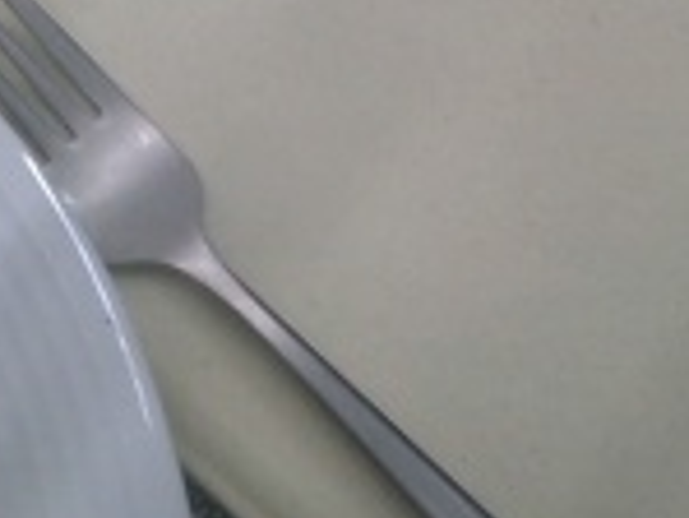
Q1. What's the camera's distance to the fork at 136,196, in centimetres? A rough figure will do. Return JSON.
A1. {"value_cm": 17}

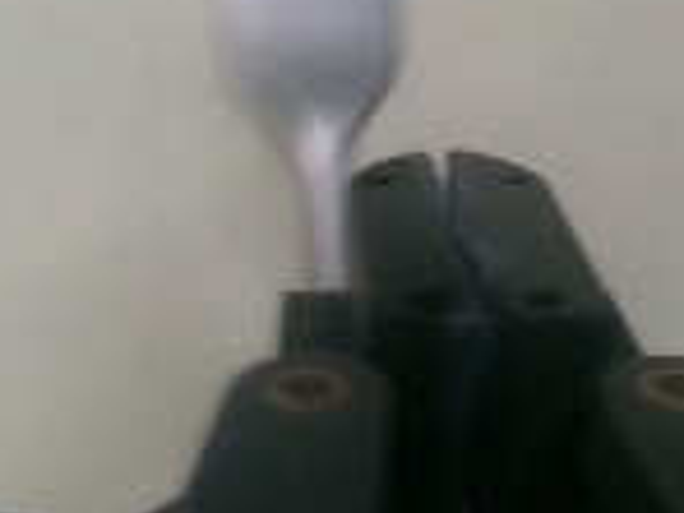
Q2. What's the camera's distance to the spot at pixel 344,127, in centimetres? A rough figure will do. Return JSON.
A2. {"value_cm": 13}

